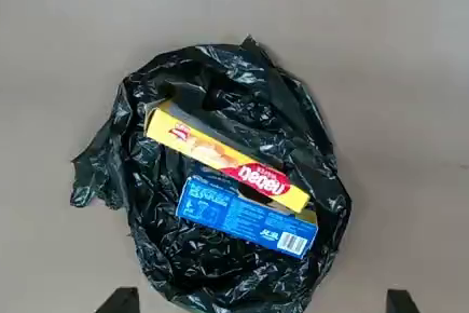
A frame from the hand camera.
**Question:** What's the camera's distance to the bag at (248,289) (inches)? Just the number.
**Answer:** 22.5

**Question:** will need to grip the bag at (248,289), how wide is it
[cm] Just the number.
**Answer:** 35.7

